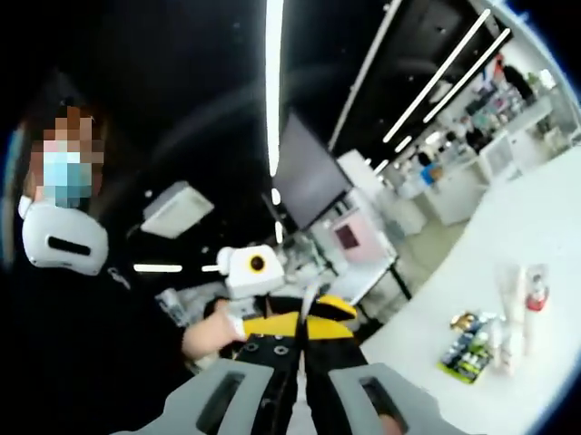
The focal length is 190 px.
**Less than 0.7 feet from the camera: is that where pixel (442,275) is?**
no

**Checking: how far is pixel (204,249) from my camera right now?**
about 14.3 feet

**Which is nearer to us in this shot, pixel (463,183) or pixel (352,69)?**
pixel (463,183)

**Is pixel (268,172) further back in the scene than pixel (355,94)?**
yes

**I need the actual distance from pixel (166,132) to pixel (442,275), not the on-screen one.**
about 8.3 feet

